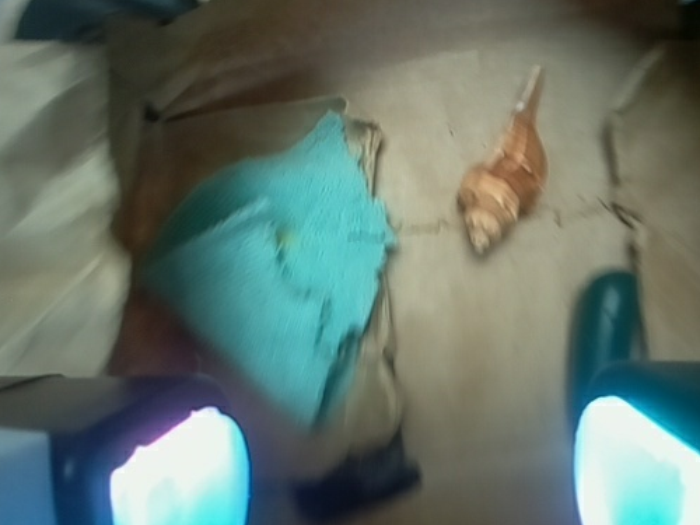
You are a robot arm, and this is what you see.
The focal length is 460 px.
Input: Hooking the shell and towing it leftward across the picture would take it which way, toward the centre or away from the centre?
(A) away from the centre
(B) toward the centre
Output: (B) toward the centre
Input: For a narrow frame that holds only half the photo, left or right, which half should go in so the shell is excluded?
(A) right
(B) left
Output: (B) left
